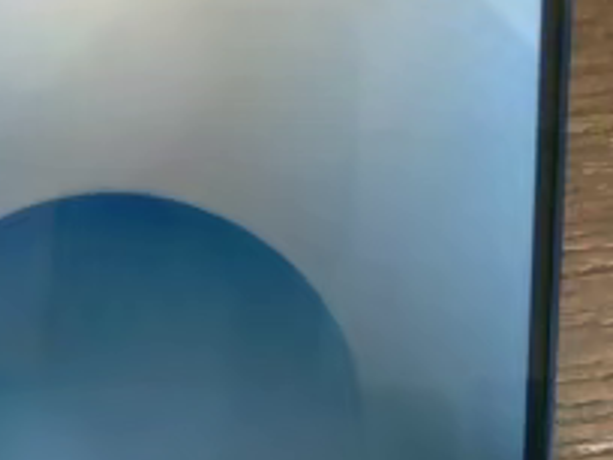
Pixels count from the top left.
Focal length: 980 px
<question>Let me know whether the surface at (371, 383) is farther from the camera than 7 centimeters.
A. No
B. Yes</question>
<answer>B. Yes</answer>
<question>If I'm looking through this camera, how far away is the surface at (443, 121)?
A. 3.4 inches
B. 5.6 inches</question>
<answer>A. 3.4 inches</answer>
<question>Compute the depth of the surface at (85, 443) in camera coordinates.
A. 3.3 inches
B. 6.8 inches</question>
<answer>A. 3.3 inches</answer>
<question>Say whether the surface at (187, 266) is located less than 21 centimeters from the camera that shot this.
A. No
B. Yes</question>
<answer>B. Yes</answer>
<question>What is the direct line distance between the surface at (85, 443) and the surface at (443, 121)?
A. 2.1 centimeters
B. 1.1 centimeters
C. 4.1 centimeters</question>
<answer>C. 4.1 centimeters</answer>
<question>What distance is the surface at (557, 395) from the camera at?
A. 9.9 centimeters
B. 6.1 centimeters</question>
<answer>A. 9.9 centimeters</answer>
